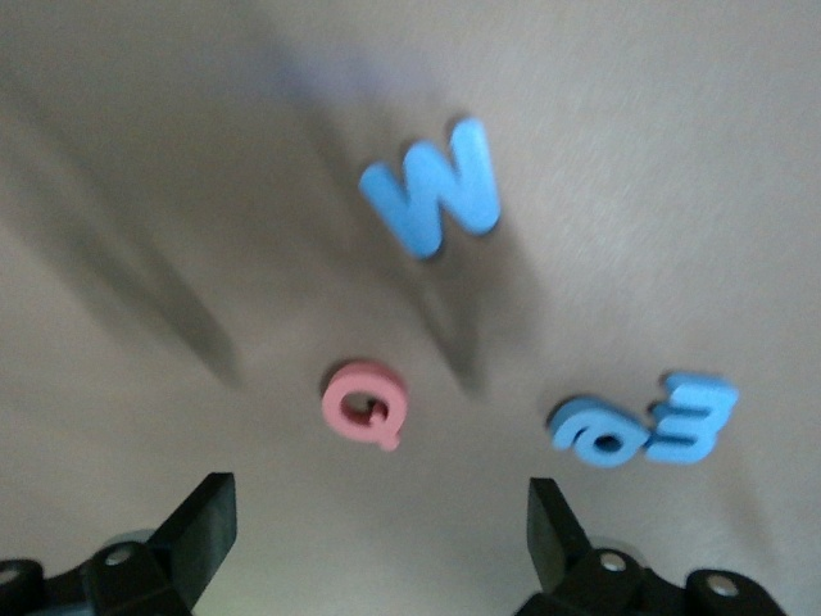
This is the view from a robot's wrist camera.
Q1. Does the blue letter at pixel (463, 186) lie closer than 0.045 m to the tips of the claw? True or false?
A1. false

